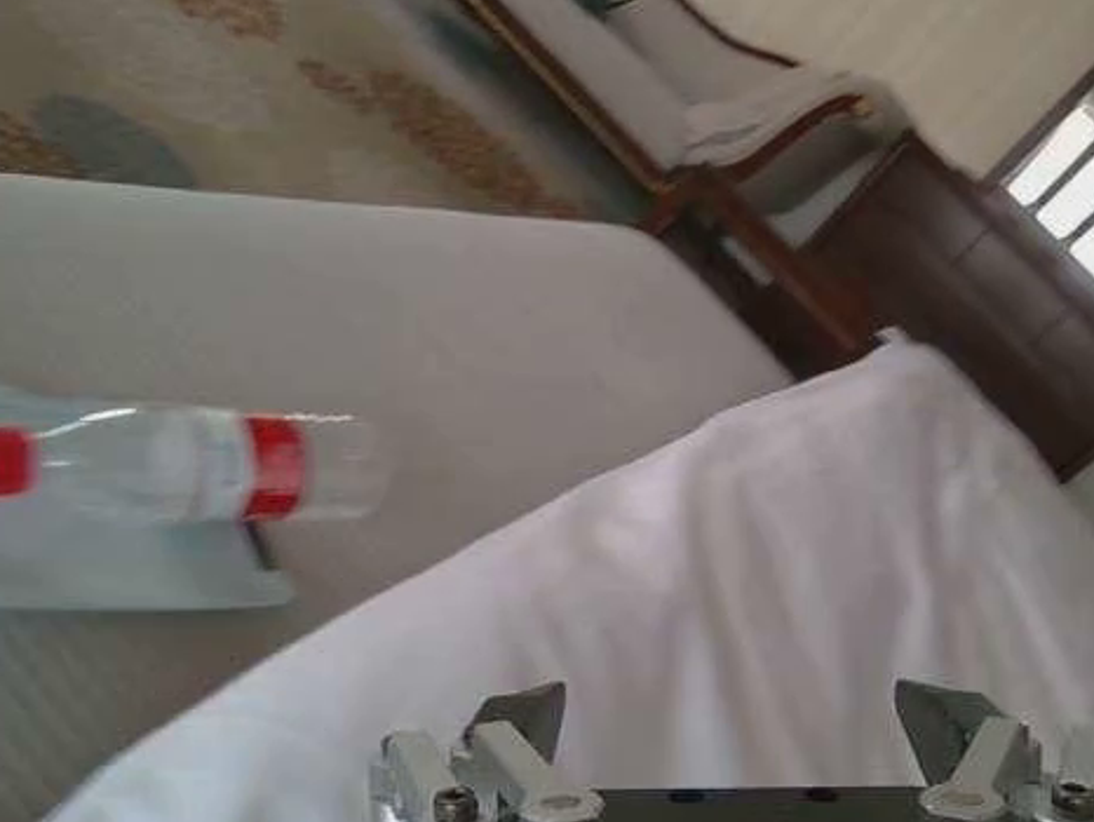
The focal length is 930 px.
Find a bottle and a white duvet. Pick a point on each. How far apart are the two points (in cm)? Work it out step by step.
Bottle: pixel (142, 466), depth ≈ 45.8 cm
White duvet: pixel (731, 600), depth ≈ 49.1 cm
Difference across the image ≈ 30.3 cm
Depth difference = 49.1 − 45.8 = 3.3 cm
Total distance = √(difference across the image² + depth difference²) = √(30.3² + 3.3²) = 30.5 cm
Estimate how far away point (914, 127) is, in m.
2.901
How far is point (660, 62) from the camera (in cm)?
346.3
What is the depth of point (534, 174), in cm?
286.4
